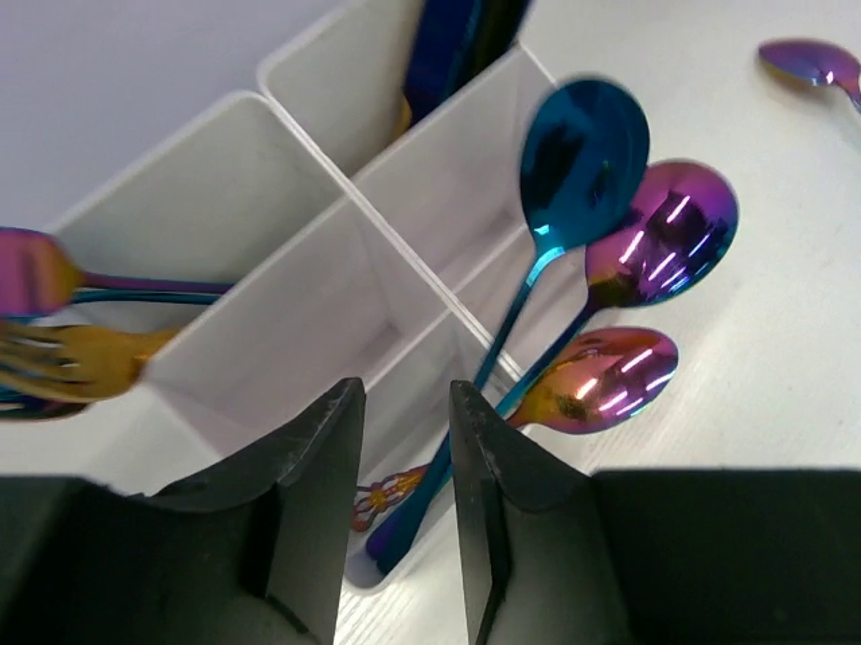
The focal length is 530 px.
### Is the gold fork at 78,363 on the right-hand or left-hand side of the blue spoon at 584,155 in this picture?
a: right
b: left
b

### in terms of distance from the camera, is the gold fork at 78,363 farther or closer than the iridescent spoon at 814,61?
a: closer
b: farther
a

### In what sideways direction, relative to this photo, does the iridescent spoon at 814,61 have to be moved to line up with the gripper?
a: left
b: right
a

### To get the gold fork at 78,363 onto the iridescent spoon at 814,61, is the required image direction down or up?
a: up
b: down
a

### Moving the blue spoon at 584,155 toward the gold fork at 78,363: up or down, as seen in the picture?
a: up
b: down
b

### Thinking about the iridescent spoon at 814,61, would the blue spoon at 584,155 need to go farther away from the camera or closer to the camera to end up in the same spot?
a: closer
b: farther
b

